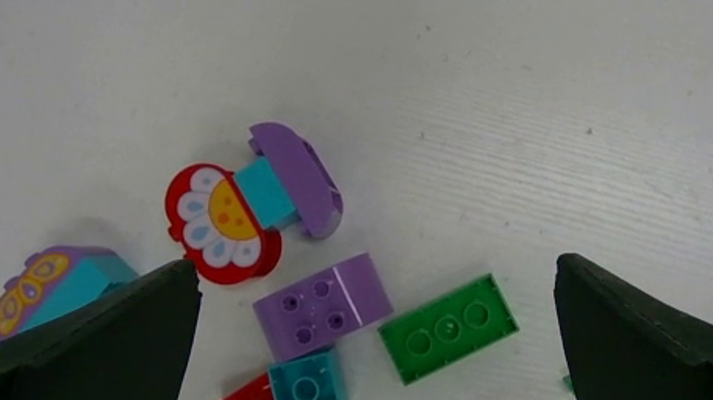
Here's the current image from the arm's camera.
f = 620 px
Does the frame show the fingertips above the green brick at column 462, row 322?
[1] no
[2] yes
[2] yes
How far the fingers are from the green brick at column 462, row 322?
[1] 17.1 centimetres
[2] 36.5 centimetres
[1] 17.1 centimetres
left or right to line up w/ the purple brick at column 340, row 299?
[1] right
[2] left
[2] left
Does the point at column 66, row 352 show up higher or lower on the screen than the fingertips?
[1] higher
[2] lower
[2] lower
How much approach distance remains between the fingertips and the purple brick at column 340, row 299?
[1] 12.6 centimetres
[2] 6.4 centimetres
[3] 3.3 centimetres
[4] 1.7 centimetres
[2] 6.4 centimetres
